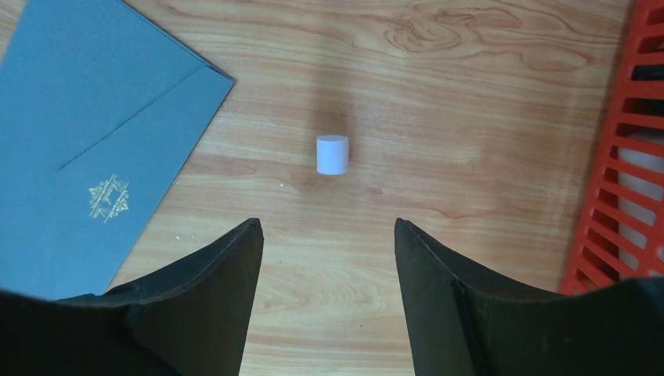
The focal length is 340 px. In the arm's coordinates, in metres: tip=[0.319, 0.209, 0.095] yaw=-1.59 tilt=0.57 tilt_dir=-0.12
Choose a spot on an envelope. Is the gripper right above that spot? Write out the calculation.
Envelope: at (111, 94)
Where the gripper would land: (313, 176)
Offset right in the image ~ -0.118 m
Offset up in the image ~ 0.055 m
Image right, in the arm's axes = (cos(yaw), sin(yaw)) = (cos(-1.59), sin(-1.59)) = (-0.019, -1.000)
Image up, in the arm's axes = (-sin(yaw), cos(yaw)) = (1.000, -0.019)
Move = offset right * image right + offset up * image up = -0.118 * (-0.019, -1.000) + 0.055 * (1.000, -0.019) = (0.057, 0.117) m
New position = tip + move = (0.319, 0.209) + (0.057, 0.117) = (0.376, 0.326) m
Distance to move = sqrt(0.057**2 + 0.117**2) = 0.130 m
Lined up (within 0.02 m)? 0.130 >= 0.02, so no
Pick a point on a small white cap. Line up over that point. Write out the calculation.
Small white cap: at (333, 142)
Where the gripper would land: (313, 176)
Offset right in the image ~ 0.013 m
Offset up in the image ~ 0.025 m
Image right, in the arm's axes = (cos(yaw), sin(yaw)) = (cos(-1.59), sin(-1.59)) = (-0.019, -1.000)
Image up, in the arm's axes = (-sin(yaw), cos(yaw)) = (1.000, -0.019)
Move = offset right * image right + offset up * image up = 0.013 * (-0.019, -1.000) + 0.025 * (1.000, -0.019) = (0.025, -0.013) m
New position = tip + move = (0.319, 0.209) + (0.025, -0.013) = (0.344, 0.196) m
Distance to move = sqrt(0.025**2 + (-0.013)**2) = 0.028 m
Lined up before moving (within 0.02 m)? 0.028 >= 0.02, so no
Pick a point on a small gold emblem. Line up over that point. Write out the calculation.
Small gold emblem: at (109, 203)
Where the gripper would land: (313, 176)
Offset right in the image ~ -0.134 m
Offset up in the image ~ -0.014 m
Image right, in the arm's axes = (cos(yaw), sin(yaw)) = (cos(-1.59), sin(-1.59)) = (-0.019, -1.000)
Image up, in the arm's axes = (-sin(yaw), cos(yaw)) = (1.000, -0.019)
Move = offset right * image right + offset up * image up = -0.134 * (-0.019, -1.000) + (-0.014) * (1.000, -0.019) = (-0.011, 0.134) m
New position = tip + move = (0.319, 0.209) + (-0.011, 0.134) = (0.308, 0.343) m
Distance to move = sqrt((-0.011)**2 + 0.134**2) = 0.134 m
Lined up before moving (within 0.02 m)? 0.134 >= 0.02, so no
